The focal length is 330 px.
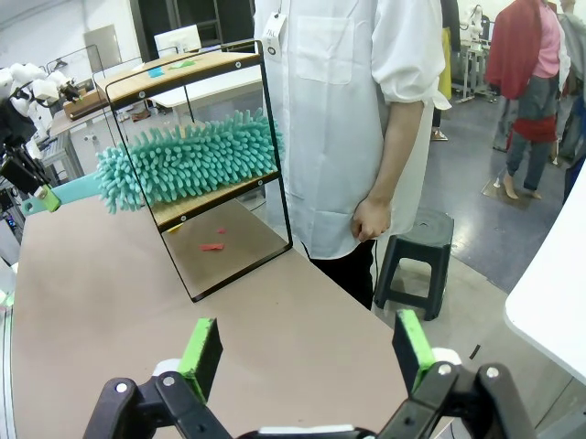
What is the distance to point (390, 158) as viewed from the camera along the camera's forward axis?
62.8cm

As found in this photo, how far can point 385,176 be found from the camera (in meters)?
0.662

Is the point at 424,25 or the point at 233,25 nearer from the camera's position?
the point at 424,25

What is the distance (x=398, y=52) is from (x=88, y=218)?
0.845 meters

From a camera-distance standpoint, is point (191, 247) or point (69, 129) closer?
point (191, 247)

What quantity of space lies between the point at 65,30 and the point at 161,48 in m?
2.044

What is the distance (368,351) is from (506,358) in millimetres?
1167

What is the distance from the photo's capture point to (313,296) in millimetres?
511

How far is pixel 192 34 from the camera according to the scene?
5.048 m

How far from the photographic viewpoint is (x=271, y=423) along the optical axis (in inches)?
13.91

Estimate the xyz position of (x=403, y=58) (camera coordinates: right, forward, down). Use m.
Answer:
(0.182, 0.476, -0.280)

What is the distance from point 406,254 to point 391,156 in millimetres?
791

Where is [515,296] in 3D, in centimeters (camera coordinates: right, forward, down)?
(35.6, 43.9, 11.2)

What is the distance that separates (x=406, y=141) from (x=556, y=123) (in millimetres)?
1957

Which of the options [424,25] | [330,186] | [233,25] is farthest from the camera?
[233,25]

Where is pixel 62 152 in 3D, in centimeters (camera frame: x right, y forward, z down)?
(-163.6, 190.1, -53.3)

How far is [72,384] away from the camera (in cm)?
39.8

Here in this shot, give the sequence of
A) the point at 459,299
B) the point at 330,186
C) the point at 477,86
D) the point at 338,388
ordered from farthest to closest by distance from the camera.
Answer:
the point at 477,86
the point at 459,299
the point at 330,186
the point at 338,388

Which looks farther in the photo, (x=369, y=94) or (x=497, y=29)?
(x=497, y=29)

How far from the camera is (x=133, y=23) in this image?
516.3 centimetres

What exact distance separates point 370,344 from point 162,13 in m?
7.475

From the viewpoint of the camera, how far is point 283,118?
71.0cm

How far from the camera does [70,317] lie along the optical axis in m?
0.510
